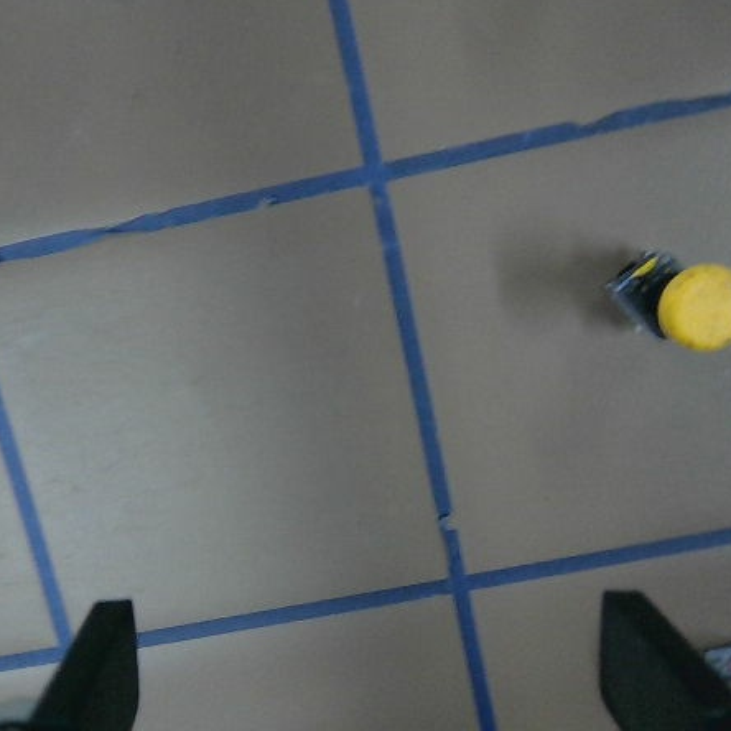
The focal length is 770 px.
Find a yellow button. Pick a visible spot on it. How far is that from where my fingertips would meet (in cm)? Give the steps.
Where the fingertips would meet: pixel (362, 611), depth ≈ 16.0 cm
Yellow button: pixel (707, 303), depth ≈ 33.3 cm
Forward = object depth - fingertip depth = 33.3 - 16.0 = 17.3 cm
Right of the fingertips ≈ 16.3 cm
Down from the fingertips ≈ -7.2 cm
Straight-line distance = √(forward² + right² + down²) = √(17.3² + 16.3² + (-7.2)²) = 24.8 cm
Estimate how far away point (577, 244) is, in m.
0.408
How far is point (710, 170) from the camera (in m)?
0.397
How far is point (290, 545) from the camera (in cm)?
44.8
